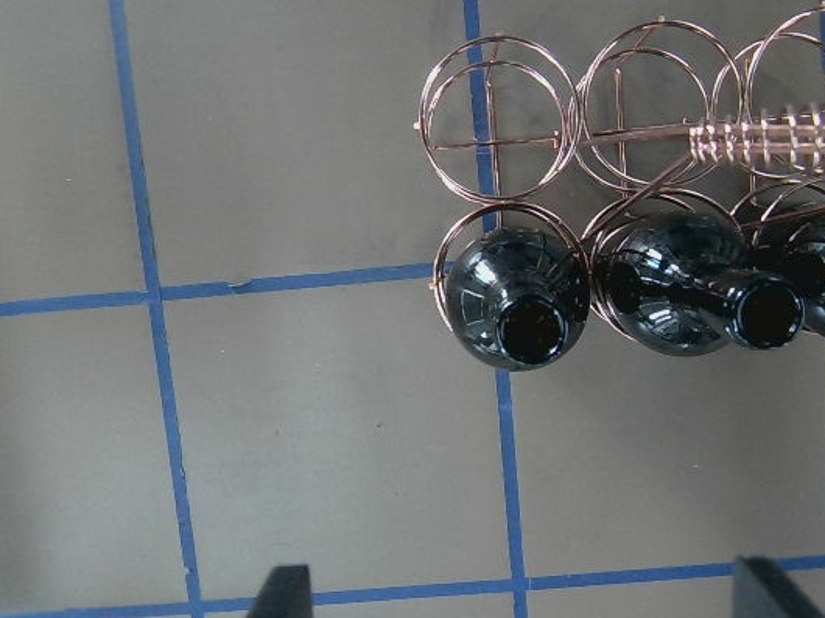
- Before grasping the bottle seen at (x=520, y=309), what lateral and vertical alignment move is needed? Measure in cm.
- 0.8 centimetres right and 5.1 centimetres up in the gripper frame.
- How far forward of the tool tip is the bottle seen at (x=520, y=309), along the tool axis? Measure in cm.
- Around 9.9 centimetres forward.
